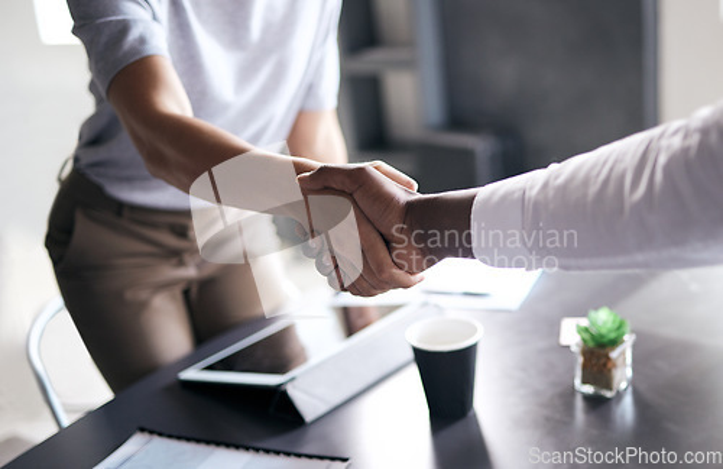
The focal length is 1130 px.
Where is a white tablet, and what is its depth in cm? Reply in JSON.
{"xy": [294, 345], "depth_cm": 124.5}
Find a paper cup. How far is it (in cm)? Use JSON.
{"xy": [446, 362], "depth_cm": 105.6}
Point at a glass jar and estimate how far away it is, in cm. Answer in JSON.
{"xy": [603, 368], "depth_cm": 107.3}
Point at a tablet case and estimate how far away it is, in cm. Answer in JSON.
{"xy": [350, 369], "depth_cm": 116.5}
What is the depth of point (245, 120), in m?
1.495
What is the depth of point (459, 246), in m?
1.149
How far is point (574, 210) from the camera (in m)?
1.028
